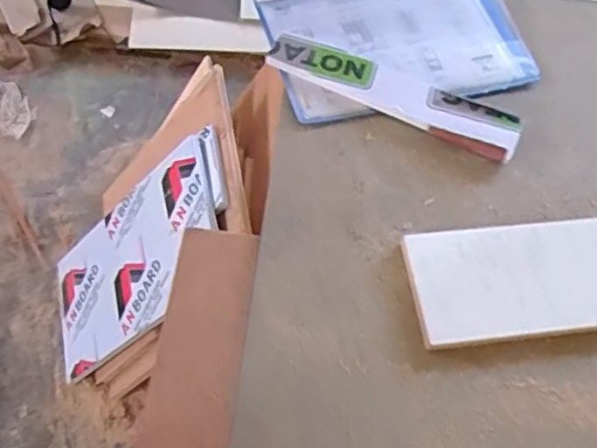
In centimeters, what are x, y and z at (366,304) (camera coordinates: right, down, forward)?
(7.5, 8.9, 70.4)

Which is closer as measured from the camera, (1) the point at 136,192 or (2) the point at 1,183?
(1) the point at 136,192

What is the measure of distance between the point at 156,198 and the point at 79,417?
1.664 feet

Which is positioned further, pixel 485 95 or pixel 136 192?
pixel 136 192

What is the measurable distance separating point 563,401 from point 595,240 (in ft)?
0.643

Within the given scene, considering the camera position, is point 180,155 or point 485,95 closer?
point 485,95

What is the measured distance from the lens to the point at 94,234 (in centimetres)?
144.6

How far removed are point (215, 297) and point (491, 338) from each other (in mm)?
303

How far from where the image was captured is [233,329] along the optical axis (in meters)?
0.676

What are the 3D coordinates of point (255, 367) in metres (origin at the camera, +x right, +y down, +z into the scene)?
(-0.044, 0.148, 0.663)

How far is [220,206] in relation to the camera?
1.199 metres

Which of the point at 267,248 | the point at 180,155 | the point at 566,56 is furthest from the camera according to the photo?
the point at 180,155

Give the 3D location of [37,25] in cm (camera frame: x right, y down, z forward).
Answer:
(-73.8, -55.9, 180.4)

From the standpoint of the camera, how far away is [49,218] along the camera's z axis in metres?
1.623

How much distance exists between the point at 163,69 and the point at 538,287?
4.666 feet

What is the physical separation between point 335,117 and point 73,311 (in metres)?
0.882

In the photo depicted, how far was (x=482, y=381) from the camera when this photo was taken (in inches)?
26.56

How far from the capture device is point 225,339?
672 millimetres

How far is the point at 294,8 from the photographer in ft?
2.943

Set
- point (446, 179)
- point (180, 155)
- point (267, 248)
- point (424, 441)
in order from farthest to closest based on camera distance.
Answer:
point (180, 155) > point (446, 179) > point (267, 248) > point (424, 441)

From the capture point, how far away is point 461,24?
911 millimetres

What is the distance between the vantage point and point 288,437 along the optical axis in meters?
0.632

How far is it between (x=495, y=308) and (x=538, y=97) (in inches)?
12.85
